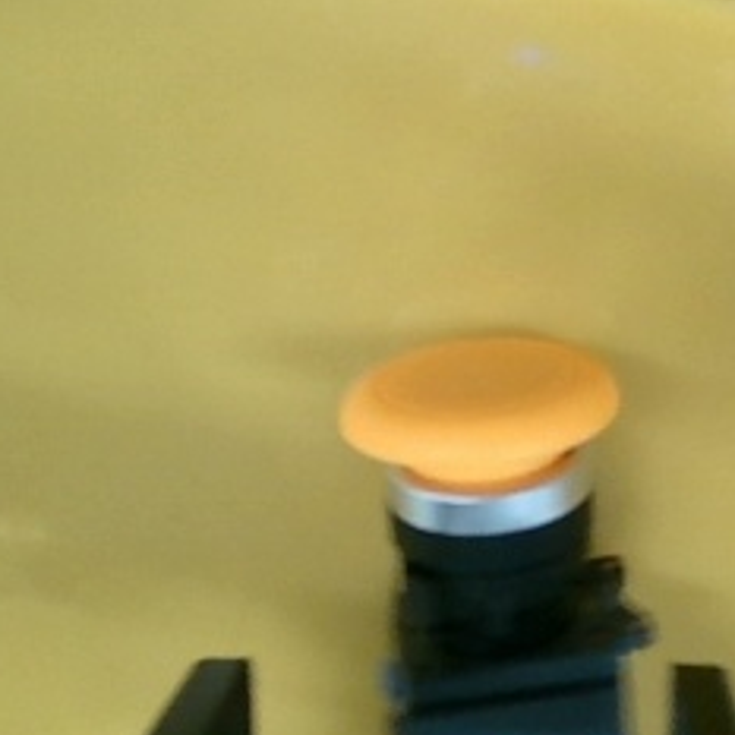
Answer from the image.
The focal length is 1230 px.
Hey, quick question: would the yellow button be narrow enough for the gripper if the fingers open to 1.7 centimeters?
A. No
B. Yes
A

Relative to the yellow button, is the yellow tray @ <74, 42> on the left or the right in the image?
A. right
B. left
B

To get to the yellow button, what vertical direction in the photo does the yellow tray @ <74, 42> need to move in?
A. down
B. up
A

